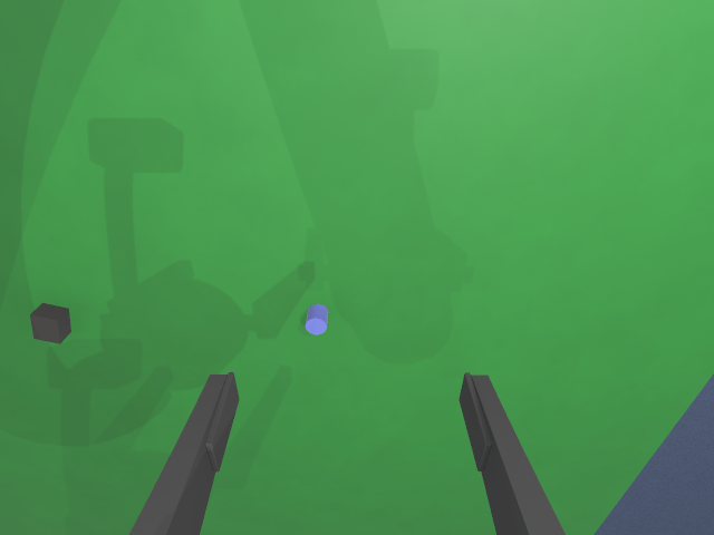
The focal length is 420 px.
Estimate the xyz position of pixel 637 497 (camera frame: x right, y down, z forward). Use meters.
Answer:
(1.349, 1.108, 2.022)

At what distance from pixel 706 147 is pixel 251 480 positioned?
60.5 cm

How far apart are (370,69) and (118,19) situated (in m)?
0.171

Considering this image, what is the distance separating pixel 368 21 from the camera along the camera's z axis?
27.9cm

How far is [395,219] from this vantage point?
0.355 meters

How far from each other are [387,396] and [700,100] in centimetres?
37.9

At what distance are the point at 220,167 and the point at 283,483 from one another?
43.5 cm

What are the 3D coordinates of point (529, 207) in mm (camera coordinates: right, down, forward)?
(143, -49, 348)

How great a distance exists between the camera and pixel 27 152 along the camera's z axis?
1.076 feet

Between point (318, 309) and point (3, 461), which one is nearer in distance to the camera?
point (318, 309)

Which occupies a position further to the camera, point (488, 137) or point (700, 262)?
point (700, 262)

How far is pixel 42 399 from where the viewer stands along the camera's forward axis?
1.577 ft

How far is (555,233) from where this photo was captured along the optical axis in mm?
361

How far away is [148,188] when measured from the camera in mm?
343

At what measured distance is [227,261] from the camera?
379 millimetres

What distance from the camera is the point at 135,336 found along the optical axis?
42.8 cm

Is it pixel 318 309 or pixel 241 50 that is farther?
pixel 318 309
